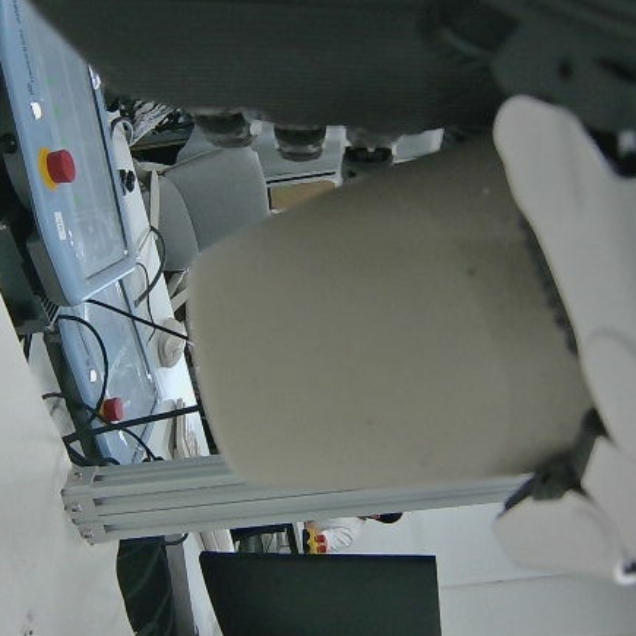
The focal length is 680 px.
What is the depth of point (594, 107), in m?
0.071
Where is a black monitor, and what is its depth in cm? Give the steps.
Position in the image: (281, 603)
Edge pixels: (212, 600), (437, 600)
Size in pixels = 437 - 212 = 225 px
True size ≈ 31.6 cm
Distance = focal length × true size / size in pixels = 680 × 31.6 / 225 = 95.5 cm
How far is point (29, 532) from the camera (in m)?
0.518
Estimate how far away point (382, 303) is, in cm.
11.1
